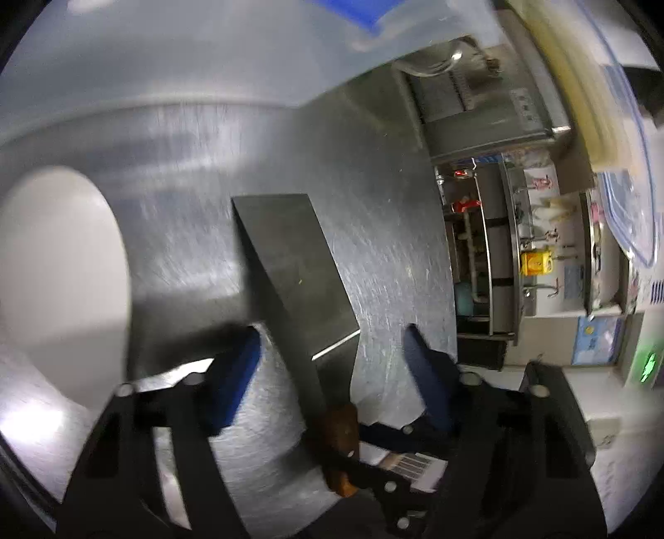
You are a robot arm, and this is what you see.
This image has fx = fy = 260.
Prompt: From this vantage point, how far off is the spot at pixel [158, 397]? Give it in centimeters.
Response: The distance from the camera to the spot at pixel [158, 397] is 6.4 cm.

Prompt: what is the distance from camera to the spot at pixel [535, 252] minus the distance to the spot at pixel [202, 380]
Give it in centimeters.
Response: The depth of the spot at pixel [535, 252] exceeds that of the spot at pixel [202, 380] by 157.8 cm.

Prompt: Say the depth of the spot at pixel [535, 230]. Give it in centimeters.
Response: From the viewpoint of this photo, the spot at pixel [535, 230] is 166.5 cm away.

